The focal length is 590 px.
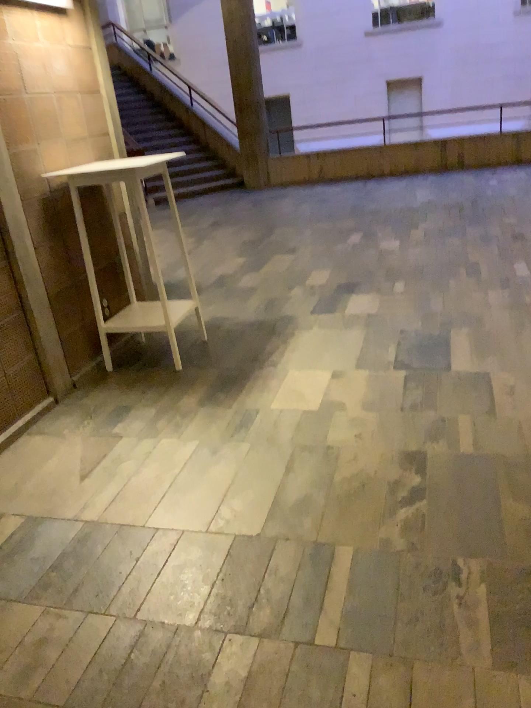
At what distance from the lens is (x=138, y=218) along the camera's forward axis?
11.2 ft

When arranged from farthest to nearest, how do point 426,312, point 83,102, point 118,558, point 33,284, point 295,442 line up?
point 426,312 → point 83,102 → point 33,284 → point 295,442 → point 118,558

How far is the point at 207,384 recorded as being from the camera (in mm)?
3279

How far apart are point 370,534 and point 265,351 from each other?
1.73 m

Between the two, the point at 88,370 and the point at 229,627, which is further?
the point at 88,370

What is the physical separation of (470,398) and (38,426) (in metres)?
2.17

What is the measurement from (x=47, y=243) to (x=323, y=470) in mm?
1969

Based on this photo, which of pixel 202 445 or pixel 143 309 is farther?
pixel 143 309

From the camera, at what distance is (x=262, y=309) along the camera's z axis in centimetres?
422

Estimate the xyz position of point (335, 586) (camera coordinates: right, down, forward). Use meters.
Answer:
(0.22, 0.74, 1.81)

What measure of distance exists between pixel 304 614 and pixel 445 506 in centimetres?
68

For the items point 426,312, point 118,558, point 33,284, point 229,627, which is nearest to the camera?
point 229,627

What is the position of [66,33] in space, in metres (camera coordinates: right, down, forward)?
(-1.14, -1.81, 3.40)

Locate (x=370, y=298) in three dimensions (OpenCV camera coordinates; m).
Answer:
(0.75, -0.33, 4.12)

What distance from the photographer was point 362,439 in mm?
2555

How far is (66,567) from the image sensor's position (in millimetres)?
2037

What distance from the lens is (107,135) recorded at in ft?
12.6

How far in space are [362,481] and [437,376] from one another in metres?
0.97

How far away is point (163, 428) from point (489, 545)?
1.59 meters

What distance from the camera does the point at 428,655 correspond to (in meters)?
1.56

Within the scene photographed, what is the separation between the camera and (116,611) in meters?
1.84

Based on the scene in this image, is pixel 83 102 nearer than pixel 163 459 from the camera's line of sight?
No

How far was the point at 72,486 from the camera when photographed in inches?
98.3
